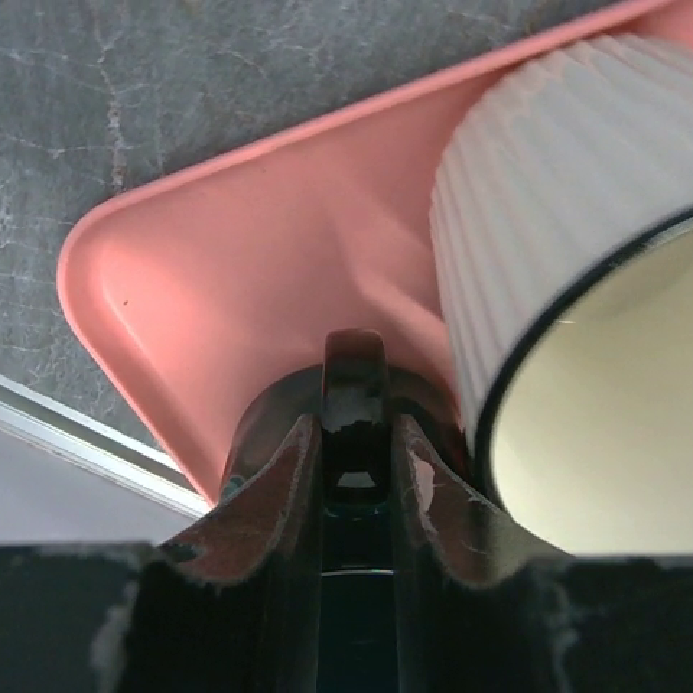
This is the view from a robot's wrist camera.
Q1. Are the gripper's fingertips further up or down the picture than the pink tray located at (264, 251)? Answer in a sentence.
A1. In the picture, the gripper's fingertips appear further down.

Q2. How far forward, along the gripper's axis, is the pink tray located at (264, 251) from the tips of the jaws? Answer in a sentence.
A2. To be level with the pink tray located at (264, 251), the gripper must still advance 5.9 cm.

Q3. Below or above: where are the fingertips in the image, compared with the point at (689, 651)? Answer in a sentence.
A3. In the image, the fingertips are above the point at (689, 651).

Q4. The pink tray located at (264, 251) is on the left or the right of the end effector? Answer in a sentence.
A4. The side of the gripper that the pink tray located at (264, 251) is on is the left.

